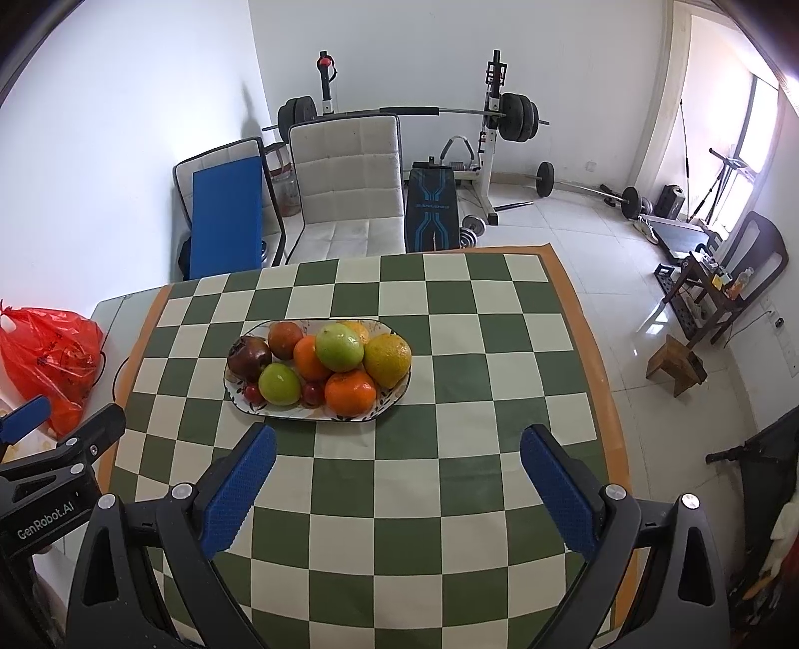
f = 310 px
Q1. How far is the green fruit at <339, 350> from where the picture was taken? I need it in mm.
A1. 335 mm

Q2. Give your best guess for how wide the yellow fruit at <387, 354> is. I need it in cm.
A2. 5.8 cm

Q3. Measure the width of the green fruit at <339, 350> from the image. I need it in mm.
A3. 57 mm

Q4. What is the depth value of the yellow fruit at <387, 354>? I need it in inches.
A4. 14.0 in

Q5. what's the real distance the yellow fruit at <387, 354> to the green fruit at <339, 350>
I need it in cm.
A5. 5.6 cm

